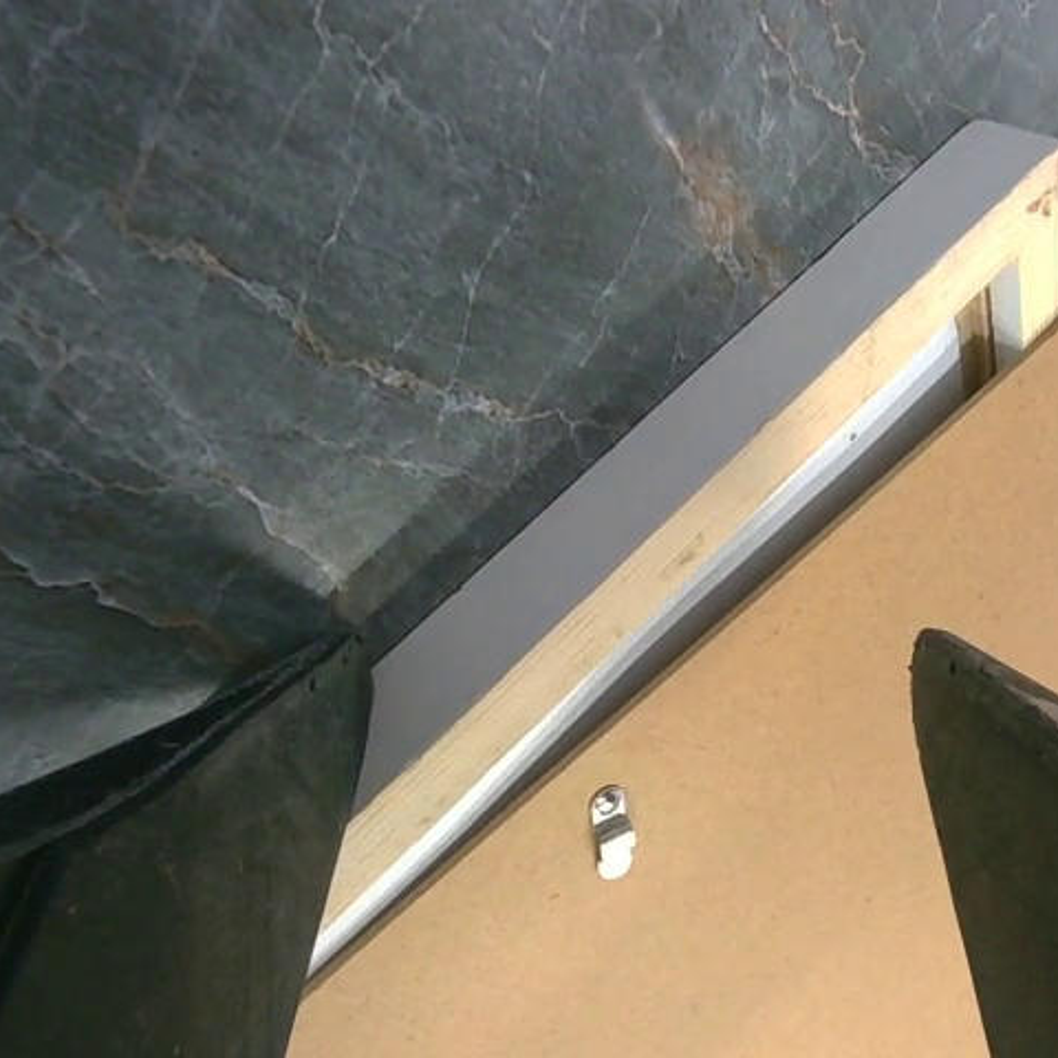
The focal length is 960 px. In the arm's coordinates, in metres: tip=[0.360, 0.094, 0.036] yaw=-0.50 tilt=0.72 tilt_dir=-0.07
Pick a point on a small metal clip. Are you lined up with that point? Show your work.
Small metal clip: at (613, 836)
Going straight down, the gripper lands at: (598, 622)
Error right in the image ≈ 0.001 m
Error up in the image ≈ -0.055 m
Image right, in the arm's axes = (cos(yaw), sin(yaw)) = (cos(-0.50), sin(-0.50)) = (0.878, -0.479)
Image up, in the arm's axes = (-sin(yaw), cos(yaw)) = (0.479, 0.878)
Move = error right * image right + error up * image up = 0.001 * (0.878, -0.479) + (-0.055) * (0.479, 0.878) = (-0.025, -0.049) m
Target = tip + move = (0.360, 0.094) + (-0.025, -0.049) = (0.335, 0.045) m
Distance to move = sqrt((-0.025)^2 + (-0.049)^2) = 0.055 m
Lined up (within 0.02 m)? 0.055 >= 0.02, so no
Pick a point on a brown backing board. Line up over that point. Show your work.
Brown backing board: at (1054, 538)
Going straight down, the gripper lands at: (598, 622)
Error right in the image ≈ 0.130 m
Error up in the image ≈ -0.035 m (as if seen from straight overhead; perspective puts the point's pixel above the landing spot)
Image right, in the arm's axes = (cos(yaw), sin(yaw)) = (cos(-0.50), sin(-0.50)) = (0.878, -0.479)
Image up, in the arm's axes = (-sin(yaw), cos(yaw)) = (0.479, 0.878)
Move = error right * image right + error up * image up = 0.130 * (0.878, -0.479) + (-0.035) * (0.479, 0.878) = (0.097, -0.093) m
Target = tip + move = (0.360, 0.094) + (0.097, -0.093) = (0.457, 0.001) m
Distance to move = sqrt(0.097^2 + (-0.093)^2) = 0.134 m
Lined up to begin with (within 0.02 m)? 0.134 >= 0.02, so no
